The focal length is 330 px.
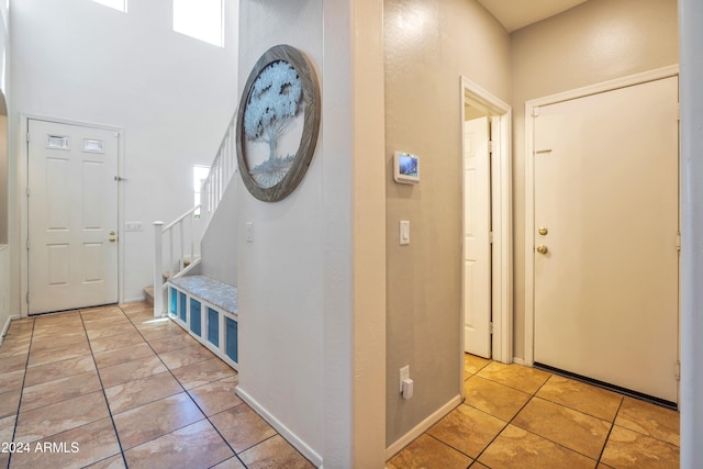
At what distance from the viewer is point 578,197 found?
2334 millimetres

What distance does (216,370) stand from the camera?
8.25 feet

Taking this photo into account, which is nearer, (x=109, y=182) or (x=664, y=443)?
(x=664, y=443)

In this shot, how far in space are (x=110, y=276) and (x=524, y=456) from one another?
478 cm

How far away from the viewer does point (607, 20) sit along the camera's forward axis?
86.6 inches

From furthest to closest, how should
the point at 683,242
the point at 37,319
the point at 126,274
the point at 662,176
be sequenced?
the point at 126,274, the point at 37,319, the point at 662,176, the point at 683,242

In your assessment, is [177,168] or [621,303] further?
[177,168]

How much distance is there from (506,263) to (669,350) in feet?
3.42

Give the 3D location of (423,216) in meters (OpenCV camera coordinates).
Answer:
(0.39, -0.09, 1.79)

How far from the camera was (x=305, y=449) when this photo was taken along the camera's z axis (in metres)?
1.61

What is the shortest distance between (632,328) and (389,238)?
182 centimetres

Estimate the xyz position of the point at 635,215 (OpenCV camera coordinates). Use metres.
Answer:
(1.81, -0.12, 2.13)

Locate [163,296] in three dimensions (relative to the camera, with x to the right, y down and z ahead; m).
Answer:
(-2.18, 0.71, 3.86)

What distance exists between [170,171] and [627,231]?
5.07 meters

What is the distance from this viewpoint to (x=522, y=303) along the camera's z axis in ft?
8.58

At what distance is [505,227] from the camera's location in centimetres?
260

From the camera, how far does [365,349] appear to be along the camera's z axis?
1.38 metres

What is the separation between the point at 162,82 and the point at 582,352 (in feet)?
18.3

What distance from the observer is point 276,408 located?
5.97 feet

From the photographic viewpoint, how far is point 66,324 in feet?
11.6

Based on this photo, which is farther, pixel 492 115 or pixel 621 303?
pixel 492 115

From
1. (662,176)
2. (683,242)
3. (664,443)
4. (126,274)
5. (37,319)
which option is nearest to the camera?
(683,242)

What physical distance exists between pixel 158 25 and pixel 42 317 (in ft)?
12.9
